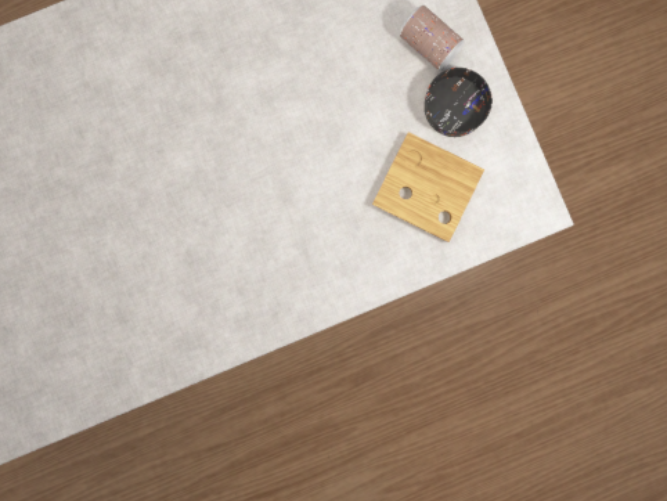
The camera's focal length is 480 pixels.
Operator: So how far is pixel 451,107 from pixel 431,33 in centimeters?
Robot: 15
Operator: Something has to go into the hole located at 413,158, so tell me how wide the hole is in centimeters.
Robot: 3
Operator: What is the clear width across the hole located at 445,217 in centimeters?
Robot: 3
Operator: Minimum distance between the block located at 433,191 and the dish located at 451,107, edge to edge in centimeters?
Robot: 3
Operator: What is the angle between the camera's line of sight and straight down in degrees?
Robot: 6
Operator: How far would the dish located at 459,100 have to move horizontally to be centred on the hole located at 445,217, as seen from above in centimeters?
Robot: 22
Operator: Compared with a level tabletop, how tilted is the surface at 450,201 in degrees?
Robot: 0
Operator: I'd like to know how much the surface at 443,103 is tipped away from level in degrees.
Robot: 0
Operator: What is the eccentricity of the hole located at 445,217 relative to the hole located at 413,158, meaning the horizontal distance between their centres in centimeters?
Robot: 13
